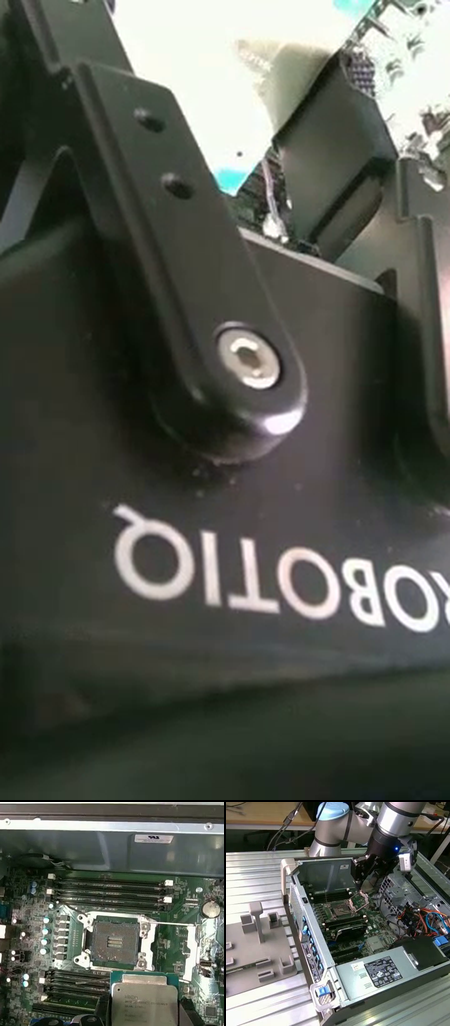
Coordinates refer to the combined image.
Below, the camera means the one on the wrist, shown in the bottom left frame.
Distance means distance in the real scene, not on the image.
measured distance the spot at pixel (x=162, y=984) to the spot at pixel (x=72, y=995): 6.5 inches
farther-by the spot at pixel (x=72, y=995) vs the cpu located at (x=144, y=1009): 5.5 inches
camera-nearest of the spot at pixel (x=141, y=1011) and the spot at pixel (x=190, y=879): The spot at pixel (x=141, y=1011)
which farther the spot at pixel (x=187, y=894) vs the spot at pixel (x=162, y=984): The spot at pixel (x=187, y=894)
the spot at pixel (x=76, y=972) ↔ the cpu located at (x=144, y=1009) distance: 6.1 inches
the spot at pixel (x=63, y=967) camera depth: 11.3 inches
